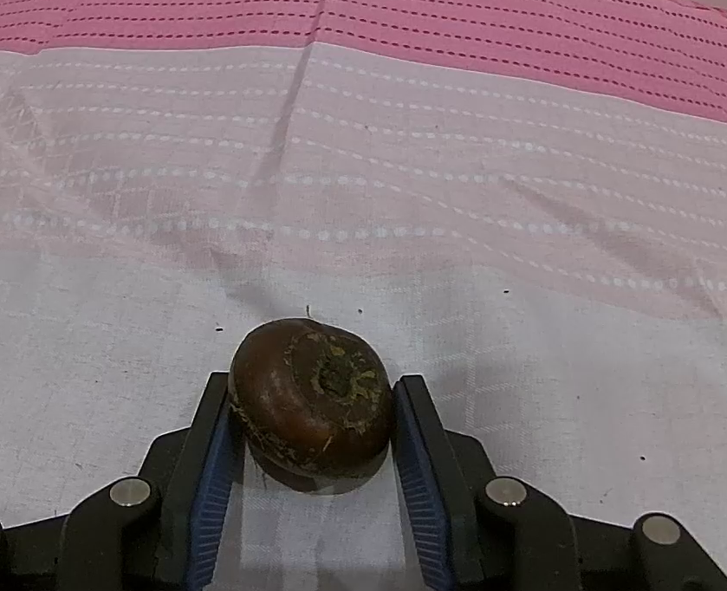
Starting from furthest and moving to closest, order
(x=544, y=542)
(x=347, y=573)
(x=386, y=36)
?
1. (x=386, y=36)
2. (x=347, y=573)
3. (x=544, y=542)

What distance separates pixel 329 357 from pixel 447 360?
3.8 centimetres

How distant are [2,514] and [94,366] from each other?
0.153ft

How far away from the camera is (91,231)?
149 mm

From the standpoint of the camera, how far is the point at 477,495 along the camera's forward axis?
3.14 inches

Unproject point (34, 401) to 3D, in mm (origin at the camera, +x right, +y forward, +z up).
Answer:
(-84, 117, -29)

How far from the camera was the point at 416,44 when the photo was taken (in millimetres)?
227

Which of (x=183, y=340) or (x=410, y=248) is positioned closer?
(x=183, y=340)

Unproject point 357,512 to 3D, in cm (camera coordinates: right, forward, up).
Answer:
(-0.1, 11.0, -4.7)

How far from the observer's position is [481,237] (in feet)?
0.520

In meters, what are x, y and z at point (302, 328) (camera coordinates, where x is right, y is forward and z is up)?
(-0.012, 0.110, -0.007)

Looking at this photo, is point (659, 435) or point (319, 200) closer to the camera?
point (659, 435)

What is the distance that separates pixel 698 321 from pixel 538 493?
10.8cm

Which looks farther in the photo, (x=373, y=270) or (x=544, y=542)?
(x=373, y=270)

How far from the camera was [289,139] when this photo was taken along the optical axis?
6.93 inches

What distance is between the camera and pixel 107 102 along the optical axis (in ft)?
0.617

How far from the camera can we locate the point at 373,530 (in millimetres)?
108

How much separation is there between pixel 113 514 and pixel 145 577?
0.039 feet

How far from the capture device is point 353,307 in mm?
135

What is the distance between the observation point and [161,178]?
16.2 centimetres

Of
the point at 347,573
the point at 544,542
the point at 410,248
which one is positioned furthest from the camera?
the point at 410,248

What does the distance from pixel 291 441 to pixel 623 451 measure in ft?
0.282

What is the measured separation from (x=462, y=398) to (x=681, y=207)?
0.125m
